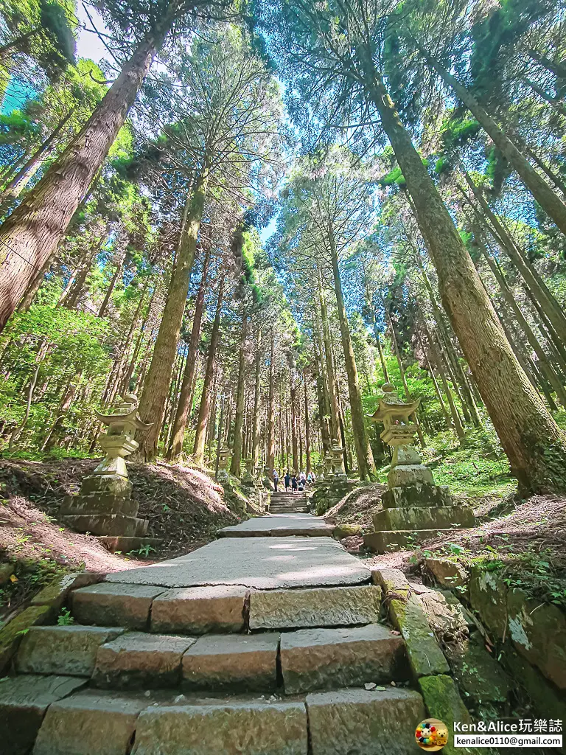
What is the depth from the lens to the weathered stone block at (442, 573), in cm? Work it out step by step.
Edge pixels: (424, 566), (466, 578)
Physical size across the line of sight ≈ 30.6 cm
Size in pixels = √((466 − 424)² + (578 − 566)²) = 44 px
Focal length ≈ 300 px
Depth = focal length × physical size ÷ size in pixels = 300 × 30.6 ÷ 44 = 208.6 cm
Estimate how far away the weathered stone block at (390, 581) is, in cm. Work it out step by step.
Edge pixels: (372, 578), (409, 587)
Physical size across the line of sight ≈ 25.7 cm
Size in pixels = √((409 − 372)² + (587 − 578)²) = 38 px
Depth = focal length × physical size ÷ size in pixels = 300 × 25.7 ÷ 38 = 202.9 cm
